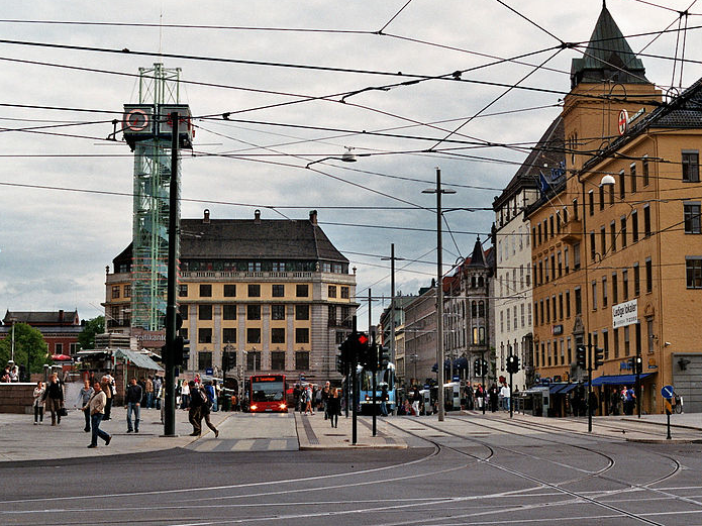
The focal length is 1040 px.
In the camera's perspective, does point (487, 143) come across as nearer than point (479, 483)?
No

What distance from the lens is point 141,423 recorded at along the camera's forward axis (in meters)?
38.3

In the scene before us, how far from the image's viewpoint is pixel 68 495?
14.0m

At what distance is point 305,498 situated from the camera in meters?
13.7

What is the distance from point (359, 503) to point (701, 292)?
42.5 m

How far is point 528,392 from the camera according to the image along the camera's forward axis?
6205cm

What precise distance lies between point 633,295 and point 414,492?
146ft

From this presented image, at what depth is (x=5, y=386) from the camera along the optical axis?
138ft

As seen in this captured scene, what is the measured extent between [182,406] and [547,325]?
101 ft

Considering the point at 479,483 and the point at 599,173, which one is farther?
the point at 599,173

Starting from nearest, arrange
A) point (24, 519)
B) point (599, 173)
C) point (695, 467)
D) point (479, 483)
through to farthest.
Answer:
point (24, 519) → point (479, 483) → point (695, 467) → point (599, 173)

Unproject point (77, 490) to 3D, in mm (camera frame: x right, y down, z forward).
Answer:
(-3874, 3216, 14814)

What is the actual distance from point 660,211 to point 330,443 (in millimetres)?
30604

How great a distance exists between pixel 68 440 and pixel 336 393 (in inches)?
631

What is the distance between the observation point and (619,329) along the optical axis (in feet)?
195

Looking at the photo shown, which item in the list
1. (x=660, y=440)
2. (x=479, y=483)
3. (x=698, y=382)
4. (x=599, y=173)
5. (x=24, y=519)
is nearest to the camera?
(x=24, y=519)

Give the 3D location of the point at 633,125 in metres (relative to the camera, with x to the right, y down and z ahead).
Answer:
(14.95, -7.26, 55.04)

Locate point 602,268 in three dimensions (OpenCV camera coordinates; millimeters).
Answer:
(15043, 302, 62288)

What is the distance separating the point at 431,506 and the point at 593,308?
54.6 meters

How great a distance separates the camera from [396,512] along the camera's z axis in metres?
12.0

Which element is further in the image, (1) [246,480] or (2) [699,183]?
(2) [699,183]

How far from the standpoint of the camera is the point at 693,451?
23906 millimetres

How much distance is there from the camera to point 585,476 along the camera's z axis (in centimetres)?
1724
